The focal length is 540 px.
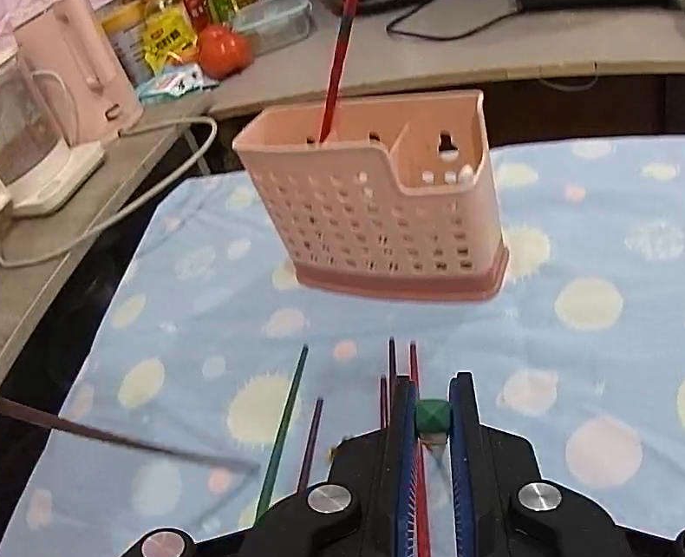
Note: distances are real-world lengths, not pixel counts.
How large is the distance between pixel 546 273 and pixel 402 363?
0.439 feet

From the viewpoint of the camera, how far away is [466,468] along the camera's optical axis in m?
0.088

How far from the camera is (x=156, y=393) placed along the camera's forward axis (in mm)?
451

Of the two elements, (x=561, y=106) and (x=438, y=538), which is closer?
(x=438, y=538)

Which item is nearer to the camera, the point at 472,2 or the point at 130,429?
the point at 130,429

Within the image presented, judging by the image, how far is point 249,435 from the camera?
0.388 meters

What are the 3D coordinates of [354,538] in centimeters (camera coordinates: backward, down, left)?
(-7.5, 3.9, -0.1)

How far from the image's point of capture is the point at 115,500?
14.99 inches

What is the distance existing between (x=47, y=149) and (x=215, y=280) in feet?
1.230

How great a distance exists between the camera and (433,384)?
36.7 cm

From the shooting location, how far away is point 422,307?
0.421m

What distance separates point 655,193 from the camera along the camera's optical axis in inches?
16.66

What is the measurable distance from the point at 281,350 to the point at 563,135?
1.923 ft

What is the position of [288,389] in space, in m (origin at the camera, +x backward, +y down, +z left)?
(-0.408, 0.085, 0.043)

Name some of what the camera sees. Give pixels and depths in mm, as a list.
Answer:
- pink caddy (381, 207): 377 mm

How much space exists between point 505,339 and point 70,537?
386mm

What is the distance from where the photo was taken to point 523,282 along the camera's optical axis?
404mm

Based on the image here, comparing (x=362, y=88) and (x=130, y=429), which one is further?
(x=362, y=88)
